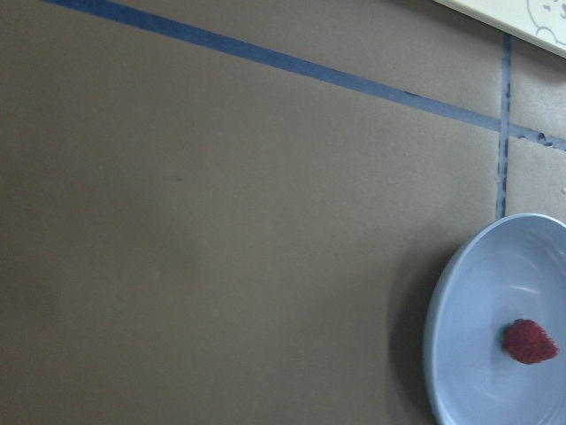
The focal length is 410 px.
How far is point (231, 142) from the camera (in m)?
0.246
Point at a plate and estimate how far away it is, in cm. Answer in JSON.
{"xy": [504, 278], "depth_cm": 30.7}
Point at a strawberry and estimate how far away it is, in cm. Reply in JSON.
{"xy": [527, 343], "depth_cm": 29.2}
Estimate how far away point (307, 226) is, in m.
0.258
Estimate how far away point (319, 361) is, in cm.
25.1
